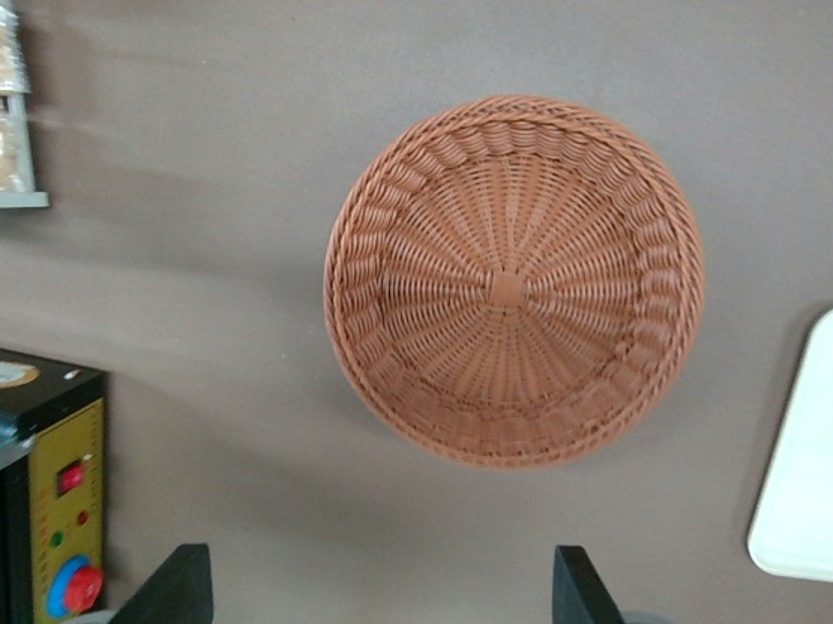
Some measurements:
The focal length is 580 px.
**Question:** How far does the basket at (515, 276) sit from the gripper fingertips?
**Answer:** 0.353 m

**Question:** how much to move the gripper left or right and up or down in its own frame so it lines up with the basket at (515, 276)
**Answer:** 0.084 m right, 0.073 m up

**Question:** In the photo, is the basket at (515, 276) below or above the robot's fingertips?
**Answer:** above

